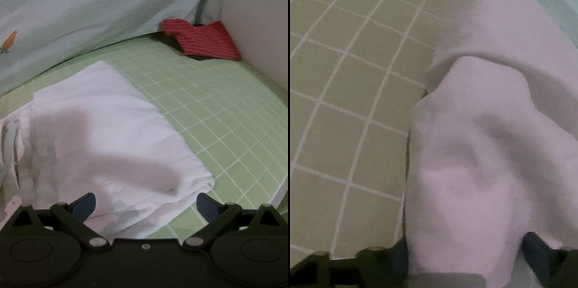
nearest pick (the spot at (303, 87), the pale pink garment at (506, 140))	pale pink garment at (506, 140)
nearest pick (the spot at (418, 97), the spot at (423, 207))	spot at (423, 207)
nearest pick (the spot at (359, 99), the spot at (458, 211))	spot at (458, 211)
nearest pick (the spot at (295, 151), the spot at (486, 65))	spot at (486, 65)
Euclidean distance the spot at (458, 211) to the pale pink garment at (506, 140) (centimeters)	4.5
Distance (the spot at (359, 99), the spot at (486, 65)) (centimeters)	10.2
